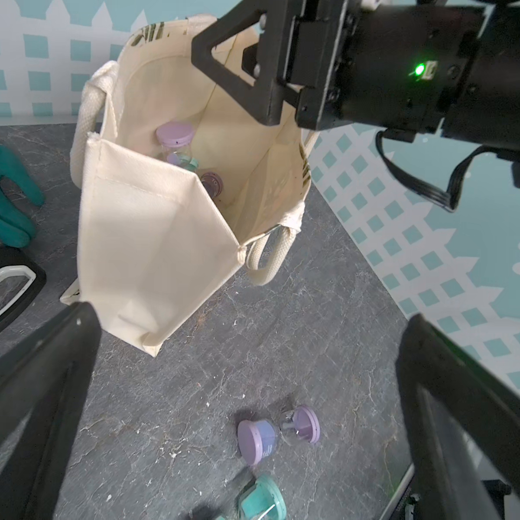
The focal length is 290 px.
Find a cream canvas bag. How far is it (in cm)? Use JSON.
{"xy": [164, 242], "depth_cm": 22.6}
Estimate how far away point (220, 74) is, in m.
0.192
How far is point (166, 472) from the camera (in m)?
0.326
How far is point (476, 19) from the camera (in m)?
0.132
